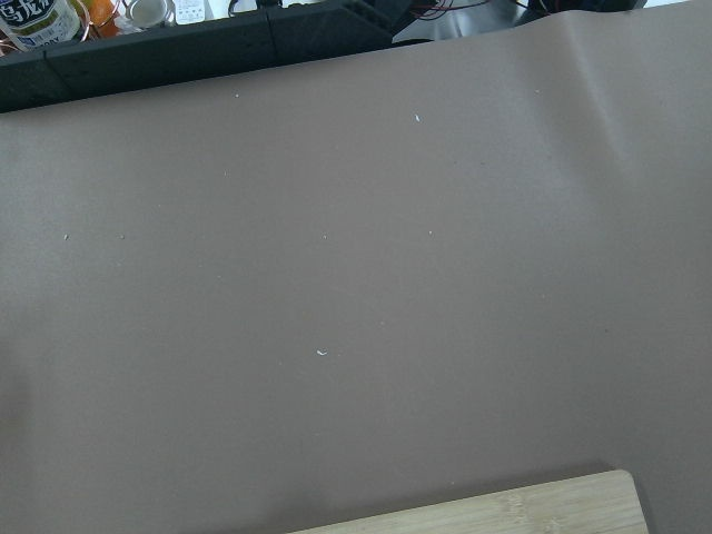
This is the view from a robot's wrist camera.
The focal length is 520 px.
<question>Check which of the point at (401, 39) and the point at (220, 515) is farther from the camera.
(A) the point at (401, 39)
(B) the point at (220, 515)</question>
<answer>A</answer>
<question>So is the point at (164, 329) further from the camera than 0.2 m, would you say?
(A) Yes
(B) No</question>
<answer>A</answer>
<question>Would the point at (234, 412) be more than 0.9 m from the camera in this shot?
(A) Yes
(B) No</question>
<answer>B</answer>
<question>Is the point at (151, 328) less than 0.2 m from the camera?
(A) Yes
(B) No</question>
<answer>B</answer>
